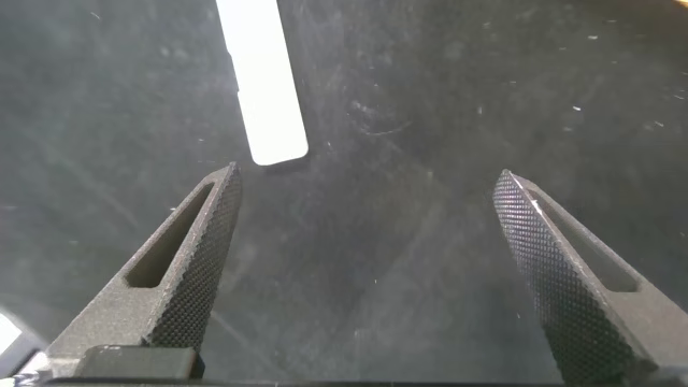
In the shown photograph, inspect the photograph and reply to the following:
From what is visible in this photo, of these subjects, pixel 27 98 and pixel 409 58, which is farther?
pixel 27 98

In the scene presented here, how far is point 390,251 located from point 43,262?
29.0 centimetres

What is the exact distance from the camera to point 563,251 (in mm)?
89

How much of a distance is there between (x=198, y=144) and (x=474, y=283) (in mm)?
213

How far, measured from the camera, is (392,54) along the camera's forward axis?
0.220 meters

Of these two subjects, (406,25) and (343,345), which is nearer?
(406,25)

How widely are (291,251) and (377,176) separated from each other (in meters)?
0.080

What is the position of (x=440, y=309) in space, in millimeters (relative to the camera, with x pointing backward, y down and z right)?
(-231, 74, 65)

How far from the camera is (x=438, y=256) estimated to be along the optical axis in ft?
0.749

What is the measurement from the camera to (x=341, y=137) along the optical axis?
0.232m

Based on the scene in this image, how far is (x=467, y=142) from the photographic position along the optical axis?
0.716ft

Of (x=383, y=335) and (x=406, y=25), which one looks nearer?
(x=406, y=25)

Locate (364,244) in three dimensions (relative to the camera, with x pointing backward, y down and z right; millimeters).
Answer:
(-237, 32, 16)

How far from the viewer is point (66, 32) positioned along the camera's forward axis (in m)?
0.262

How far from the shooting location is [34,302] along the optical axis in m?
0.298

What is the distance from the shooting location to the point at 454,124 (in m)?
0.218

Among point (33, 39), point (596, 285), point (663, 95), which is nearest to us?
point (596, 285)

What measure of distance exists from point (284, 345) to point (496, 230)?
6.67 inches

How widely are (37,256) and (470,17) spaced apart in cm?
37.9

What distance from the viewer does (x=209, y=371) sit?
0.272 meters

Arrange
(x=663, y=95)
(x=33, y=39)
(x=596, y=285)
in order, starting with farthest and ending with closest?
(x=33, y=39) → (x=663, y=95) → (x=596, y=285)

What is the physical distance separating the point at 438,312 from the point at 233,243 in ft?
0.496

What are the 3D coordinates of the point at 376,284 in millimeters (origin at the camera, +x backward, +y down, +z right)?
(-238, 59, 24)
